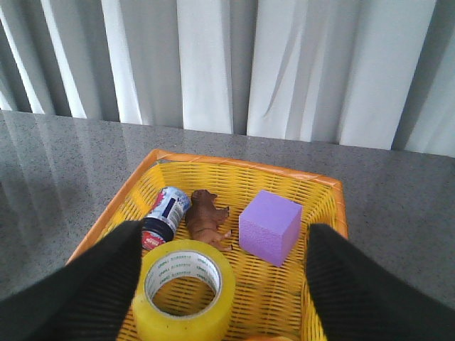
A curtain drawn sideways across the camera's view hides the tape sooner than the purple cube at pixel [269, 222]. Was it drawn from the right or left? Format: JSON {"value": "left"}
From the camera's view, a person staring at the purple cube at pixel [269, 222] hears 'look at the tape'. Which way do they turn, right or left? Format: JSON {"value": "left"}
